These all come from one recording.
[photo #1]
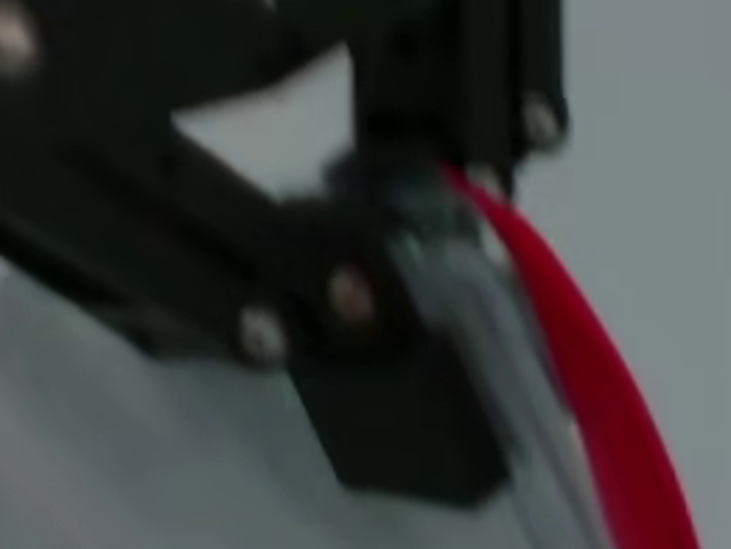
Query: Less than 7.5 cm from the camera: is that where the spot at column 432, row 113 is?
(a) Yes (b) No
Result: (b)
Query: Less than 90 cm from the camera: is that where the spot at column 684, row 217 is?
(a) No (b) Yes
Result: (b)
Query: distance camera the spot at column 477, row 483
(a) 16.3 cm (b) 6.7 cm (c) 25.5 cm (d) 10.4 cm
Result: (a)
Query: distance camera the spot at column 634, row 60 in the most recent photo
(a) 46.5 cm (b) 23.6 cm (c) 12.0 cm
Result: (a)
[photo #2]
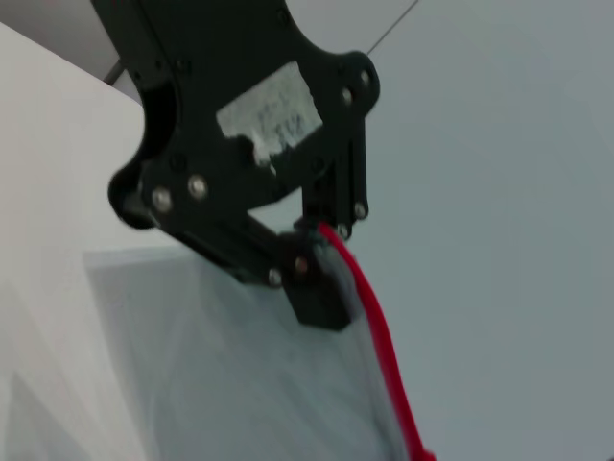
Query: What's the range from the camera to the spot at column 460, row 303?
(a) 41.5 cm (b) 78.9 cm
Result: (a)
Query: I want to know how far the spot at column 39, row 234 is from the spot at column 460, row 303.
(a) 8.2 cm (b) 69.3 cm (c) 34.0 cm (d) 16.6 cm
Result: (c)
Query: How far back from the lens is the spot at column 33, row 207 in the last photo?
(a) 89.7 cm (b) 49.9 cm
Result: (b)
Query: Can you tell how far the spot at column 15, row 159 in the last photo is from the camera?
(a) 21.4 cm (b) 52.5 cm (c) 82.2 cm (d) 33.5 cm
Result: (b)
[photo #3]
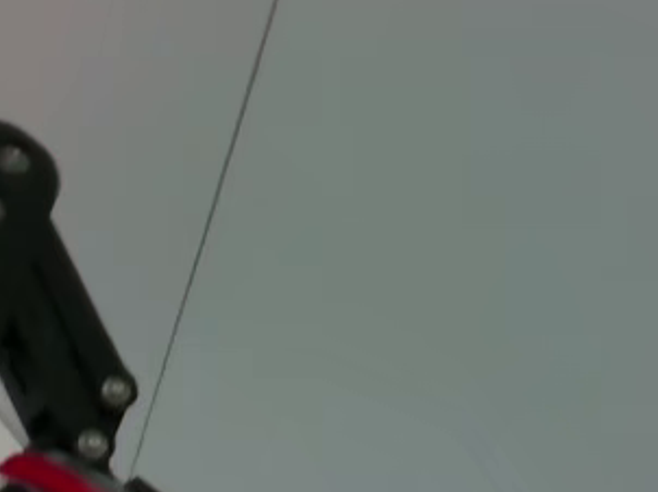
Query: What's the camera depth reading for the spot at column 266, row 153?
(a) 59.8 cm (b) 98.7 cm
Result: (a)
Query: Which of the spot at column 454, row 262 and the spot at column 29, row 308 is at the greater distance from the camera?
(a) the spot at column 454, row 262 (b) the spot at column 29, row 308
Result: (a)
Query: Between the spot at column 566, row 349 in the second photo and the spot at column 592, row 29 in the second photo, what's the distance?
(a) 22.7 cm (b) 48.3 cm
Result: (a)
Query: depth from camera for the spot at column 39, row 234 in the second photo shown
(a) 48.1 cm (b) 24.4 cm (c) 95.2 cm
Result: (a)
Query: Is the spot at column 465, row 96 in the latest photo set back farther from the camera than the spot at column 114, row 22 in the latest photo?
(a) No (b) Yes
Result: (a)
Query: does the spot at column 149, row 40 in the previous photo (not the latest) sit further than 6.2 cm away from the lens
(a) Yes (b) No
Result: (a)
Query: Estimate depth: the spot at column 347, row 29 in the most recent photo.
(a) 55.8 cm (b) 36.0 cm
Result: (a)
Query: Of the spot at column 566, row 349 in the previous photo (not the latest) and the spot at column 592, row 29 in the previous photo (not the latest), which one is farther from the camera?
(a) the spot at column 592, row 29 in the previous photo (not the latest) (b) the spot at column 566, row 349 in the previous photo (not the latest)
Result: (a)
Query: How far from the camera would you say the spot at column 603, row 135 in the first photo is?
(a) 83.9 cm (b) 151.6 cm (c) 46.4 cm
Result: (c)
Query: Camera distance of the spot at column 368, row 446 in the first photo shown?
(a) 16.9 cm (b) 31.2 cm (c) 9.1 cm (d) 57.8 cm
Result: (a)
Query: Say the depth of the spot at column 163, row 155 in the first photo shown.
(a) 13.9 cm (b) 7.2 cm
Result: (a)
